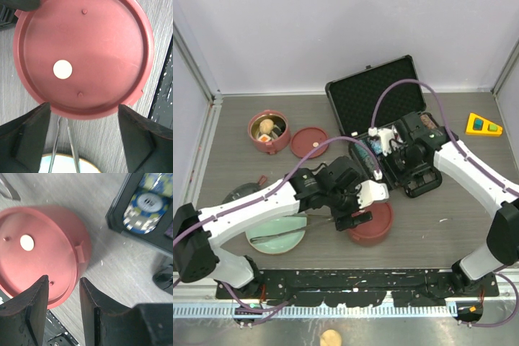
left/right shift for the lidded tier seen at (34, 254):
left by 0.039 m
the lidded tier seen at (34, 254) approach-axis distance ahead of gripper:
0.059 m
